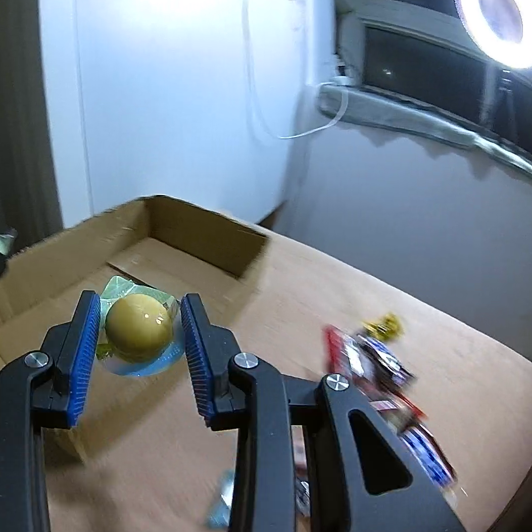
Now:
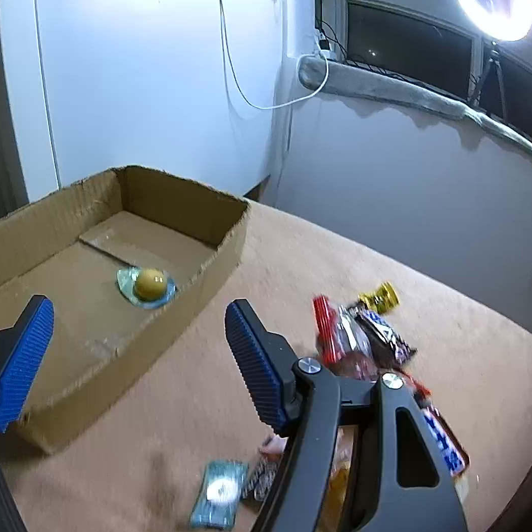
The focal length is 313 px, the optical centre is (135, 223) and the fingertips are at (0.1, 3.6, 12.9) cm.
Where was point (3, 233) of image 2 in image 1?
[38, 256]
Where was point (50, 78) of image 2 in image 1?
[88, 105]
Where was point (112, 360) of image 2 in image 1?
[145, 379]
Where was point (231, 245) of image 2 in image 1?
[250, 274]
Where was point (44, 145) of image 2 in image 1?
[79, 171]
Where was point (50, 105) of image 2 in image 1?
[87, 132]
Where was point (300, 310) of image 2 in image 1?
[310, 337]
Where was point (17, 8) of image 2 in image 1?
[59, 35]
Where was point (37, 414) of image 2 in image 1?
[83, 423]
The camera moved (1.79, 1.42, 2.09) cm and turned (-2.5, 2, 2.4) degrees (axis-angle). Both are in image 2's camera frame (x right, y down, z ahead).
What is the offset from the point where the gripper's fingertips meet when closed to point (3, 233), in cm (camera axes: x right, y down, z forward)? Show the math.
Match in image 1: (38, 256)
Lens distortion: too large to triangulate
Depth by eye ≈ 26.7 cm
Right of the camera ≈ -12.1 cm
Down from the camera ≈ 0.9 cm
Offset = (right, down, depth) - fingertips = (-12.1, 0.9, 26.7) - (0.1, 3.6, 12.9) = (-12.2, -2.7, 13.8) cm
Between the fingers? no
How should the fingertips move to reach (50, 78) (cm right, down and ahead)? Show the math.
Match in image 1: (88, 105)
Lens distortion: too large to triangulate
Depth by eye ≈ 25.9 cm
Right of the camera ≈ -7.9 cm
Down from the camera ≈ -13.4 cm
Offset = (right, down, depth) - fingertips = (-7.9, -13.4, 25.9) - (0.1, 3.6, 12.9) = (-8.0, -17.0, 13.0) cm
Between the fingers? no
